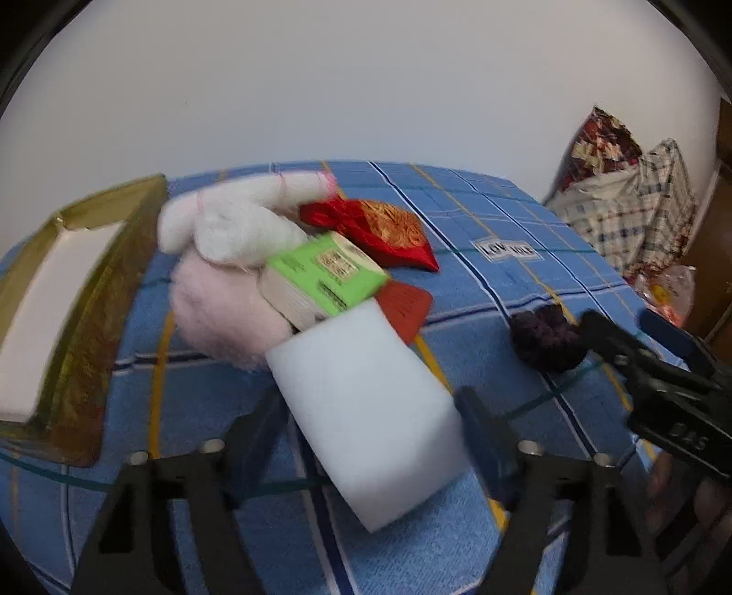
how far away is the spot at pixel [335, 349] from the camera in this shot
It's 109mm away.

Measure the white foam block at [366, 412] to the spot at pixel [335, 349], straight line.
Just about 27mm.

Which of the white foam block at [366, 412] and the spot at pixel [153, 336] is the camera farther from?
That would be the spot at pixel [153, 336].

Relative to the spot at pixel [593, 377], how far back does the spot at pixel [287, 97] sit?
Looks like 141mm.

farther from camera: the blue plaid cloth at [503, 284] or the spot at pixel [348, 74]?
The spot at pixel [348, 74], by depth.

